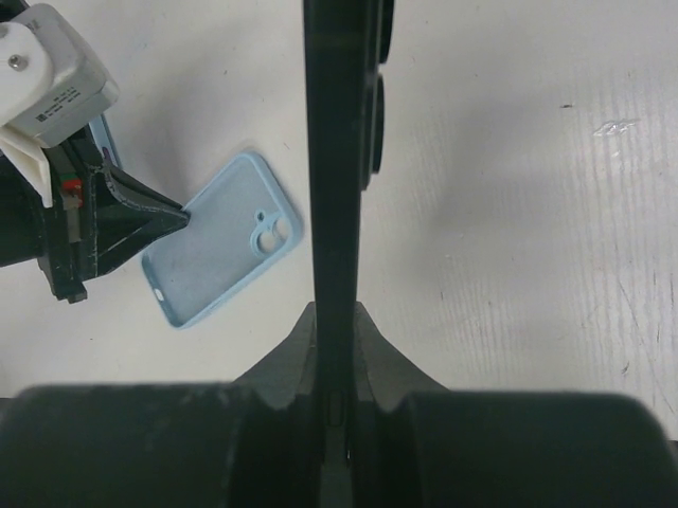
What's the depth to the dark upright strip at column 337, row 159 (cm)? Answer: Around 6.2cm.
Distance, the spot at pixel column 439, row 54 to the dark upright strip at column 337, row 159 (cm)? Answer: ~19.4cm
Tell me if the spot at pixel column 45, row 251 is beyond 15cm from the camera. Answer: Yep
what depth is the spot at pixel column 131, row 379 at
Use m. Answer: 0.398m, roughly.
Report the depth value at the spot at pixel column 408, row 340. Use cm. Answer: I'd say 26.5cm.
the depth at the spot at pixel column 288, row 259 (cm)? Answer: Approximately 29.0cm.
